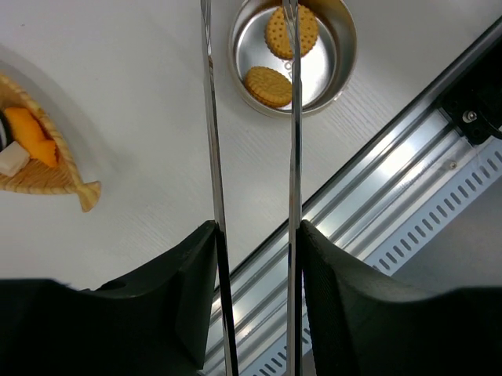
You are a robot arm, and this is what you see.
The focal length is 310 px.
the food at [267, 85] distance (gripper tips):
166 millimeters
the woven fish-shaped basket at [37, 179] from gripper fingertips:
250 millimeters
